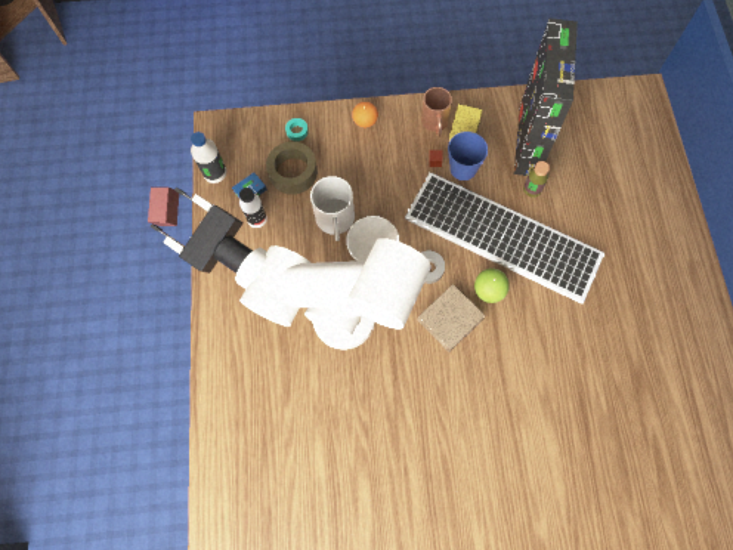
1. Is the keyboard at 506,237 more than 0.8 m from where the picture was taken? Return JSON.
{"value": true}
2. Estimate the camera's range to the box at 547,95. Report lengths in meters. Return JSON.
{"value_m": 1.28}
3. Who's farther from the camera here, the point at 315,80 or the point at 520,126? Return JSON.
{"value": "point at 315,80"}
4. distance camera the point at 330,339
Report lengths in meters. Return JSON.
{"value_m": 1.44}
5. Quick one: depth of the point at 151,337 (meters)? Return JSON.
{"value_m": 2.27}
